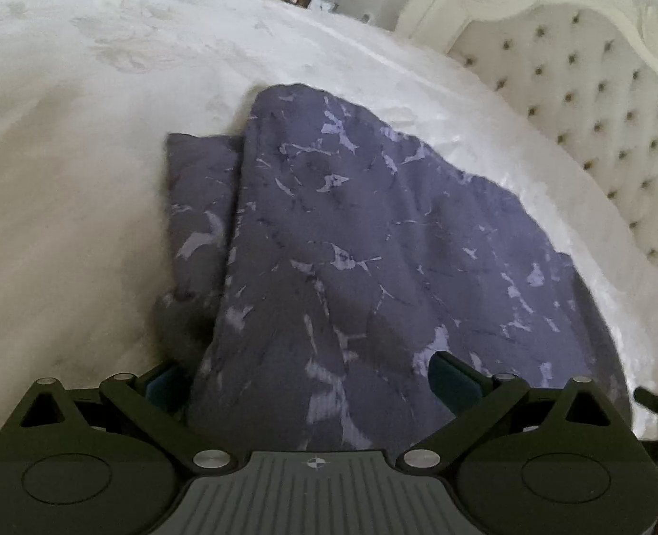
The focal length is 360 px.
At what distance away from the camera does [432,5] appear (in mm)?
1183

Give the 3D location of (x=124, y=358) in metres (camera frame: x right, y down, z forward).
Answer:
(-0.074, 0.033, 0.112)

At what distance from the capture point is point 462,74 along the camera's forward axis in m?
1.089

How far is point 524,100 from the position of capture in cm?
115.8

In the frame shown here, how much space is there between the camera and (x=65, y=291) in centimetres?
11.3

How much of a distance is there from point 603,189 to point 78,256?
5.163ft

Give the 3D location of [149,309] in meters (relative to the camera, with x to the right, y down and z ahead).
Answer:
(-0.072, 0.017, 0.131)

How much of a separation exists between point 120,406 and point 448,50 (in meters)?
1.602

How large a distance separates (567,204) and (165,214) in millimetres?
937

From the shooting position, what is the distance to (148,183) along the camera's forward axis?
0.175 m

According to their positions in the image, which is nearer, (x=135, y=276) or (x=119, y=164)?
(x=135, y=276)

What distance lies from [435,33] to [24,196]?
1.586m

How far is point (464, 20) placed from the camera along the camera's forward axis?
114.7cm

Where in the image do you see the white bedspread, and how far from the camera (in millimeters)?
(57, 169), 149 millimeters

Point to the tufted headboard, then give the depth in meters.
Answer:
(582, 121), 1.048 meters

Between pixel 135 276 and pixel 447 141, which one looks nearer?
pixel 135 276

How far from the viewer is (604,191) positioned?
1.095 m

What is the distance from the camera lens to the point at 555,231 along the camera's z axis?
0.591 m

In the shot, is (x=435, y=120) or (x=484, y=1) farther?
(x=484, y=1)

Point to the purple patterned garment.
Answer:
(368, 241)
